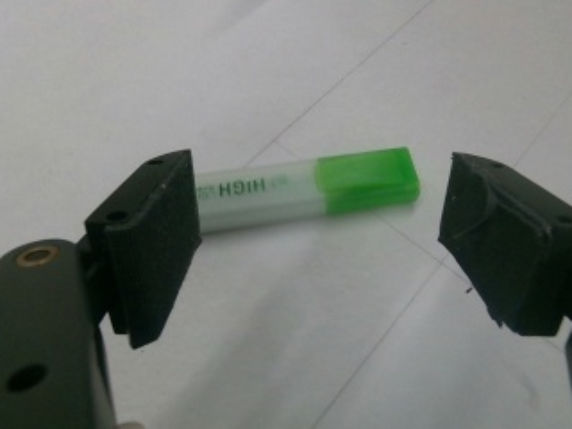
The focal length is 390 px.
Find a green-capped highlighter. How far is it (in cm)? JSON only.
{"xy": [344, 183], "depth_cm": 15.8}
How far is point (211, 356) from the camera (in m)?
0.142
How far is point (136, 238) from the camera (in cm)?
7.5
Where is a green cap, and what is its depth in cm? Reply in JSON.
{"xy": [369, 179], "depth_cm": 15.9}
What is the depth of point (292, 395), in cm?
13.5
